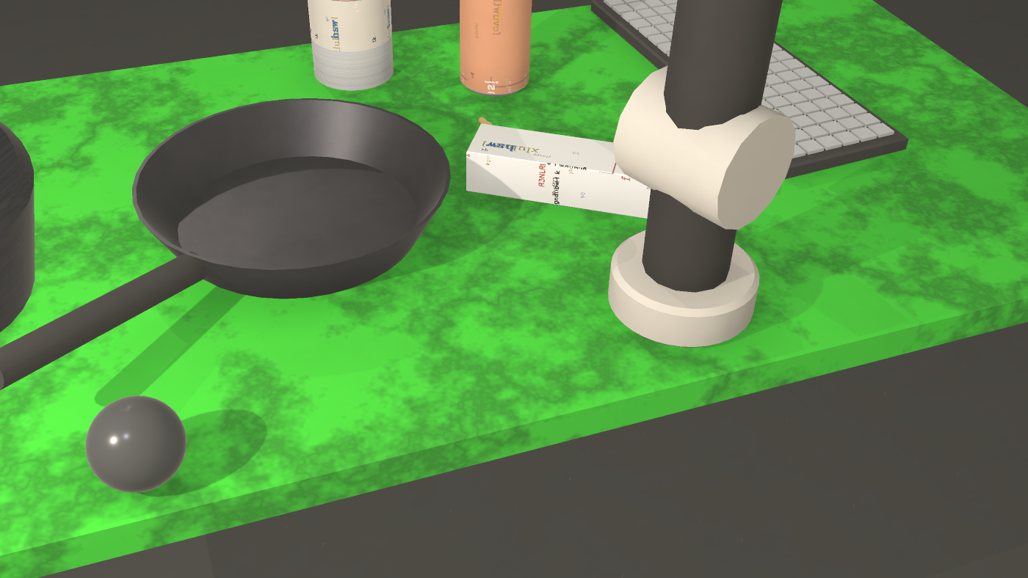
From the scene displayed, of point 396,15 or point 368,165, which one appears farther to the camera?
point 396,15

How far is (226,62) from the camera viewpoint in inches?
43.48

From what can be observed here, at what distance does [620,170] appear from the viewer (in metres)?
0.90

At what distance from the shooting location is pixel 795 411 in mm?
1606

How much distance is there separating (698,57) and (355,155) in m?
0.37

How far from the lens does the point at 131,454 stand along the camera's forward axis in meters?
0.64

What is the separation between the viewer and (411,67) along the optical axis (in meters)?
1.11

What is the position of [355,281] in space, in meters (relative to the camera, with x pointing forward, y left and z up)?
(0.825, 0.116, 0.006)

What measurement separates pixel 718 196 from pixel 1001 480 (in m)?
1.02

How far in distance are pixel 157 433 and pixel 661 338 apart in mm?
340

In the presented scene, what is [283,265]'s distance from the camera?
0.85 m

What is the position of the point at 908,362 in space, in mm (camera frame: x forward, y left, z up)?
(1695, -591, -110)

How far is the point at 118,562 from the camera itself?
1.37m

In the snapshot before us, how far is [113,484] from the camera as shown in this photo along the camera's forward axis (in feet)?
2.14

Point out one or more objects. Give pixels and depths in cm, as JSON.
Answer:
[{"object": "ball", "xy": [136, 444], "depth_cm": 64.1}, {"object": "box", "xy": [552, 171], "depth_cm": 90.7}]

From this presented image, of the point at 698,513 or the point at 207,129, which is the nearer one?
the point at 207,129

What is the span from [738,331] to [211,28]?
6.539ft

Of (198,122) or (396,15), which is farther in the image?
(396,15)
